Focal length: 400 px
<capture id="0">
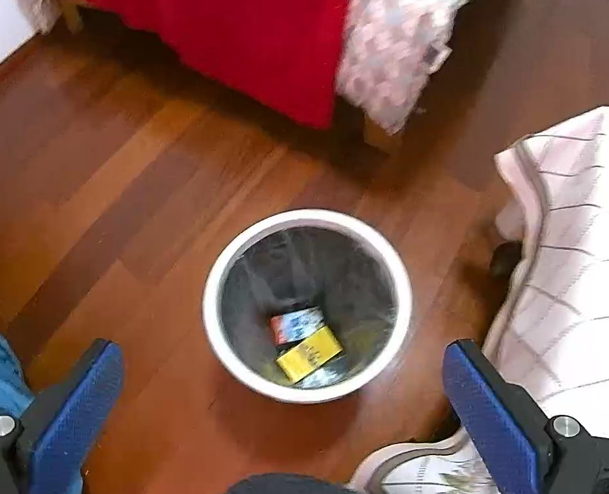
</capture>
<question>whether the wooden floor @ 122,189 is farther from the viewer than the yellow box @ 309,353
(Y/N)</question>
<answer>Y</answer>
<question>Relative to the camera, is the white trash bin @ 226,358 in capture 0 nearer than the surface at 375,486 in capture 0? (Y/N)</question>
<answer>N</answer>
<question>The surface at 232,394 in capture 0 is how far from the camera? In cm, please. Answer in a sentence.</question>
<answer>The surface at 232,394 in capture 0 is at a depth of 67.8 centimetres.</answer>
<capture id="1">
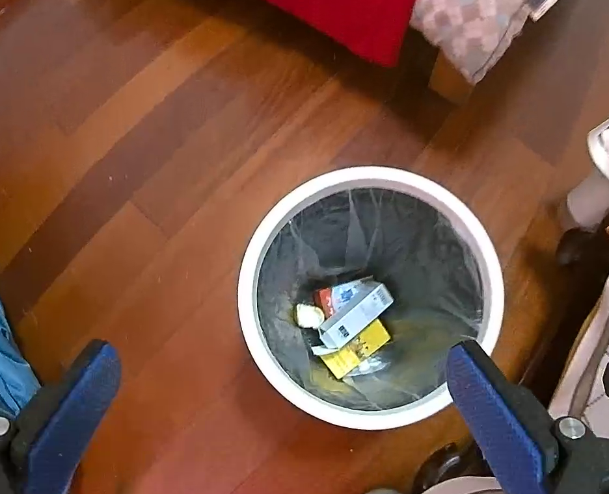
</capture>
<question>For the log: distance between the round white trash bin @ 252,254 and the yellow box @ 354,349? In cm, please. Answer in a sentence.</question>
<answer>As the crow flies, the round white trash bin @ 252,254 to the yellow box @ 354,349 is 27.5 centimetres.</answer>
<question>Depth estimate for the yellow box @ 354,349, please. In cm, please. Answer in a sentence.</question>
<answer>From the viewpoint of this photo, the yellow box @ 354,349 is 56.2 centimetres away.</answer>
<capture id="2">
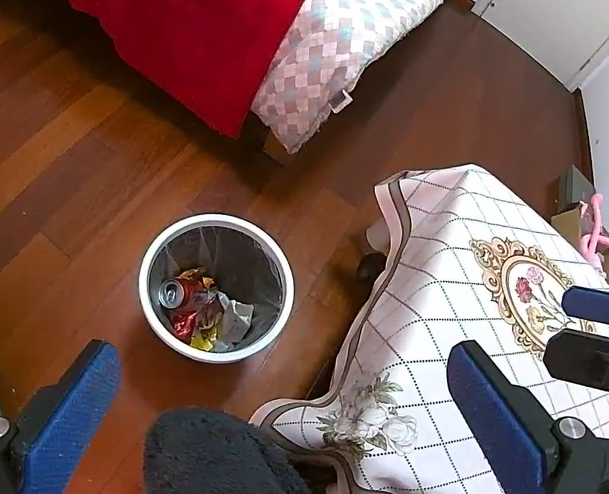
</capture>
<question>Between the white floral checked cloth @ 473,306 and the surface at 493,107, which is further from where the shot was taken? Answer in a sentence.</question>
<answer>Depth comparison of the surface at 493,107 and the white floral checked cloth @ 473,306: the farther is the surface at 493,107.</answer>
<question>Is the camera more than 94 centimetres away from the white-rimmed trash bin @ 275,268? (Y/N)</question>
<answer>N</answer>
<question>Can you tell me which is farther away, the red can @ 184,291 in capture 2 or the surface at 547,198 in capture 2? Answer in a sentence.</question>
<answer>Between the red can @ 184,291 in capture 2 and the surface at 547,198 in capture 2, the one lying at greater depth is the surface at 547,198 in capture 2.</answer>
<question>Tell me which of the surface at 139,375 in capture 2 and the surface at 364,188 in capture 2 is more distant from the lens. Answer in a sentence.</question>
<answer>Of the pair the surface at 139,375 in capture 2 and the surface at 364,188 in capture 2, the one farther out is the surface at 364,188 in capture 2.</answer>
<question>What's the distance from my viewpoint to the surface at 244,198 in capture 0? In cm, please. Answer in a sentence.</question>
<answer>The distance from the camera to the surface at 244,198 in capture 0 is 86.8 centimetres.</answer>
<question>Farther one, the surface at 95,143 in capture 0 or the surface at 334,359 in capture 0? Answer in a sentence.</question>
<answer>Between the surface at 334,359 in capture 0 and the surface at 95,143 in capture 0, the one that lies farther from the camera is the surface at 95,143 in capture 0.</answer>
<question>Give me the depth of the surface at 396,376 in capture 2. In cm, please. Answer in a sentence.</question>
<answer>The camera depth at the surface at 396,376 in capture 2 is 46.7 centimetres.</answer>
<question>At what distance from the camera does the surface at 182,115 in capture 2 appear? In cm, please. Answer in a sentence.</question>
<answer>The camera depth at the surface at 182,115 in capture 2 is 105.5 centimetres.</answer>
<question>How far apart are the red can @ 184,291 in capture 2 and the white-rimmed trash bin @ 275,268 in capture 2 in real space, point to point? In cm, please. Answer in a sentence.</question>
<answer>The straight-line distance between the red can @ 184,291 in capture 2 and the white-rimmed trash bin @ 275,268 in capture 2 is 17.7 centimetres.</answer>
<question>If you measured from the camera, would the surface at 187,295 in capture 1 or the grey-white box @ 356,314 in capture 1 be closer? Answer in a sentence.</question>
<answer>Between the surface at 187,295 in capture 1 and the grey-white box @ 356,314 in capture 1, the one more in the foreground is the grey-white box @ 356,314 in capture 1.</answer>
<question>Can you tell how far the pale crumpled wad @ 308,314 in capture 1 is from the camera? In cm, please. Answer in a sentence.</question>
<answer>Measured from the camera, the pale crumpled wad @ 308,314 in capture 1 is 55.2 centimetres away.</answer>
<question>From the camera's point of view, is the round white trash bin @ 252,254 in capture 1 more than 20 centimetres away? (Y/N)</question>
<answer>Y</answer>
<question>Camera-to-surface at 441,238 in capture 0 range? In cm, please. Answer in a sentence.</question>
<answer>From where the picture was taken, the surface at 441,238 in capture 0 is about 81.5 centimetres away.</answer>
